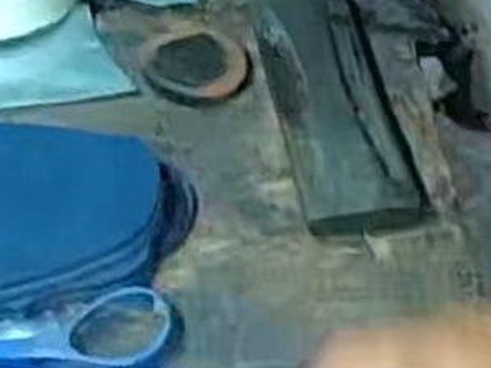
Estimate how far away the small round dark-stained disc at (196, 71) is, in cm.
60.1
